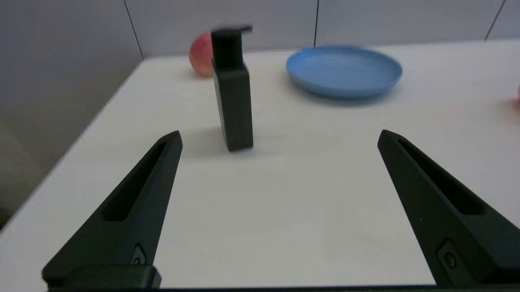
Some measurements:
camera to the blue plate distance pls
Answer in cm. About 49.1 cm.
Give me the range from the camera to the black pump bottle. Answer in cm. About 27.0 cm.
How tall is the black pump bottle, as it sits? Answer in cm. About 13.6 cm.
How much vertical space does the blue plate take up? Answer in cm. About 2.7 cm.
